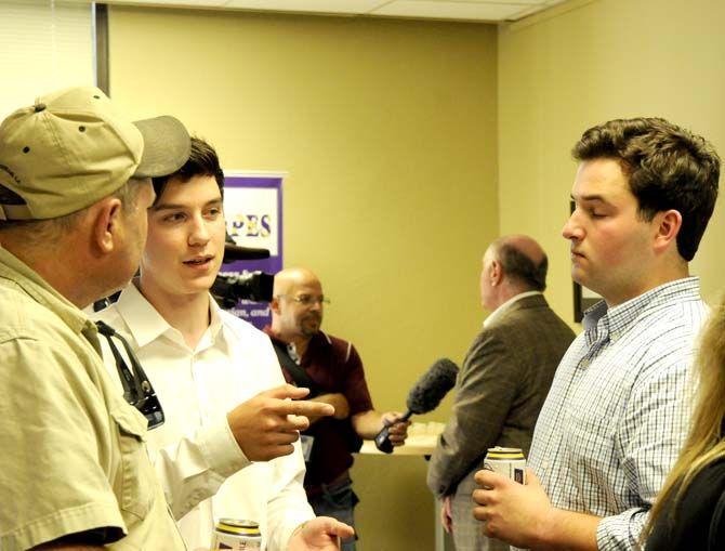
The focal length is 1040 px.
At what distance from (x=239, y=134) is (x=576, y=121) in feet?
5.70

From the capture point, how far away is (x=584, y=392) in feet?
6.81

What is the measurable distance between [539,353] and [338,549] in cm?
182

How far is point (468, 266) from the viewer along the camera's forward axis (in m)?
5.85

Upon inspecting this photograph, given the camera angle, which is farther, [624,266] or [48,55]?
[48,55]

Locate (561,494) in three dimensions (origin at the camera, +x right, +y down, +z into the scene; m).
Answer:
(0.40, 0.44, 2.09)

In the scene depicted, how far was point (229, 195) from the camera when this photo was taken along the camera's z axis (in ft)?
17.3

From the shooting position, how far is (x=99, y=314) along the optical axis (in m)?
2.19

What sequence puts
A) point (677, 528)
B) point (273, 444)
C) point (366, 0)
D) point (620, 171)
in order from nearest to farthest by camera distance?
point (677, 528) < point (273, 444) < point (620, 171) < point (366, 0)

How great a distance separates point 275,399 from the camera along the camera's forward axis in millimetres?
1812

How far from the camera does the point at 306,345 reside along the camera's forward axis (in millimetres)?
4766

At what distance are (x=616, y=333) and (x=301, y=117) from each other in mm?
3696

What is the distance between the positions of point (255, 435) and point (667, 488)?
0.72m

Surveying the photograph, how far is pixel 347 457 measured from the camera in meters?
4.56

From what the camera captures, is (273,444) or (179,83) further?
(179,83)

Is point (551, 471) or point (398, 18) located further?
point (398, 18)

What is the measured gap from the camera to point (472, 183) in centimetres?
585

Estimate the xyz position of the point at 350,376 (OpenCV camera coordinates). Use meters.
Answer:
(-0.06, 0.46, 4.75)

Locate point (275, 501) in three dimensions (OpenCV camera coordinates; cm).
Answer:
(-18, 47, 217)

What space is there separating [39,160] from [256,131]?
4.16 meters

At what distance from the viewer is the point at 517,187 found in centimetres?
569

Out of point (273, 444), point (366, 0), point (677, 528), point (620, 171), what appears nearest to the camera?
point (677, 528)

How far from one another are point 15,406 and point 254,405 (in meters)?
0.63
